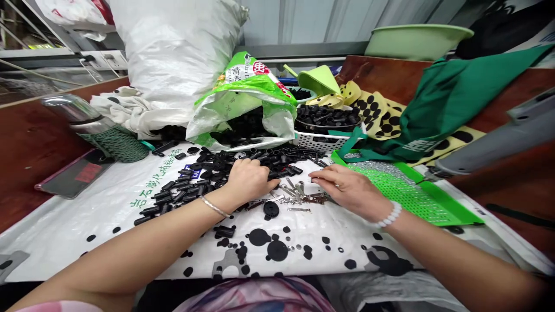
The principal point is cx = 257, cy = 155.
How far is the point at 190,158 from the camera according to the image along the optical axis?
426mm

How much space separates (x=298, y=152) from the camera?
40.8 centimetres

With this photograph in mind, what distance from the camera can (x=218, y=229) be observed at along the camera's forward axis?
24.1 cm

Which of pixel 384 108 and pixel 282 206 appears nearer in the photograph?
pixel 282 206

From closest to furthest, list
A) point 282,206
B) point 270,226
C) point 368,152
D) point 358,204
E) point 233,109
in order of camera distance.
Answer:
point 358,204 < point 270,226 < point 282,206 < point 233,109 < point 368,152

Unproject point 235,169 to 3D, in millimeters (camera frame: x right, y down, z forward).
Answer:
(-43, 37, 260)

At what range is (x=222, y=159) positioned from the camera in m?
0.40

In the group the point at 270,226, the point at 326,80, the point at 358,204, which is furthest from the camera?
the point at 326,80

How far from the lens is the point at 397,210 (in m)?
0.18

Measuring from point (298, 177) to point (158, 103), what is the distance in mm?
517

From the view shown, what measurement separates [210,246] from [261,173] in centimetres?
18.5

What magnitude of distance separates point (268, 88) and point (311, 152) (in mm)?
256

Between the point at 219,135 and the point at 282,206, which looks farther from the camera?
the point at 219,135

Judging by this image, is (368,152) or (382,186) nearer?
(382,186)

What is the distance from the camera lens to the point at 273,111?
33.1 centimetres

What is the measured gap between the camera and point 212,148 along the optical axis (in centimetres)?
40.5

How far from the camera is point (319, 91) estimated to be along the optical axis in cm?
65.7

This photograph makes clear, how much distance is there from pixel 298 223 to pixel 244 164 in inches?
7.13

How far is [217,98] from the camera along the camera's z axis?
26.0 centimetres

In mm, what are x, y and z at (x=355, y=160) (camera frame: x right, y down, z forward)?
(272, 19, 376)

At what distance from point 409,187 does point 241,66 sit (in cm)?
58.2

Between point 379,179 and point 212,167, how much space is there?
1.411 feet

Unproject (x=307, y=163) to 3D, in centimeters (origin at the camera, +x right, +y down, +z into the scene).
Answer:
(14.5, 3.2, 39.0)
